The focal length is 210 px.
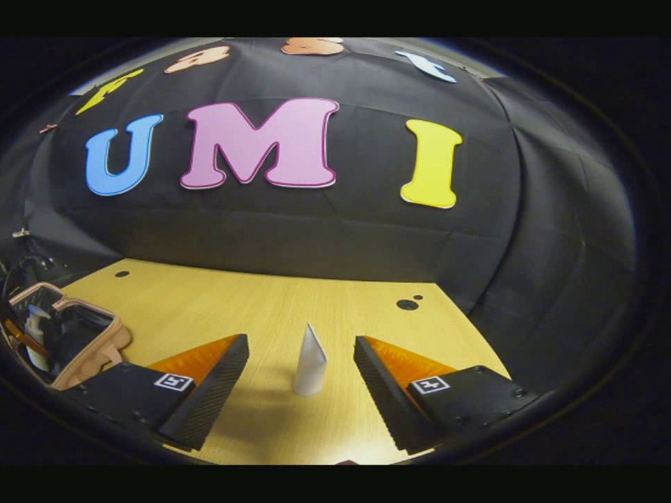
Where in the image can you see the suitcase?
[94, 346]

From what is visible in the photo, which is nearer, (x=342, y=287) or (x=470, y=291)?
(x=342, y=287)

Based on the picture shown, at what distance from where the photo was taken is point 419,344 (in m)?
0.361

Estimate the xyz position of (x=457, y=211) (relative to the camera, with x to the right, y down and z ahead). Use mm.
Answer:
(378, -145, 544)

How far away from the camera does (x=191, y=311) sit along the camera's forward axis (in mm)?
359

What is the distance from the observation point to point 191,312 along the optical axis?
14.12 inches

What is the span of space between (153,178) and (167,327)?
0.481 m

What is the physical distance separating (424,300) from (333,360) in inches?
13.81

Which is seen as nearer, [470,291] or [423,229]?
[423,229]

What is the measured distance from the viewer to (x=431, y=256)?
614mm

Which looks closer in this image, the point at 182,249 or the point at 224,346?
the point at 224,346

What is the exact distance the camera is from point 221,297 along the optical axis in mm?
435

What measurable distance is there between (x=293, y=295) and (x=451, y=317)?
1.382 feet

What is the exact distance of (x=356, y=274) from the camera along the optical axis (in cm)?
62.2

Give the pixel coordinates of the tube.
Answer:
(309, 360)

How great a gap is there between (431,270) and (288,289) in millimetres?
458

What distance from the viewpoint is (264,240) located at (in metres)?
0.544

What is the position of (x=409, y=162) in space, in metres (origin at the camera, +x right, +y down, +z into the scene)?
(0.203, -0.263, 0.472)

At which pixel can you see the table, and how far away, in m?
[244,307], 0.413 m

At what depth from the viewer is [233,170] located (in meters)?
0.434

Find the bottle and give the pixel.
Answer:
(37,359)
